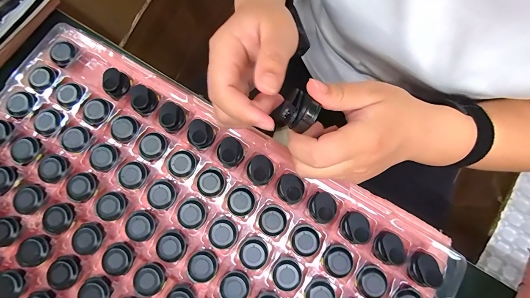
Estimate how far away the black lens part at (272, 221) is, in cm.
26.0
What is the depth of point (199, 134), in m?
0.266
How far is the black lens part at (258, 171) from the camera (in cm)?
26.4
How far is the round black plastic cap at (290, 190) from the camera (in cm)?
26.3
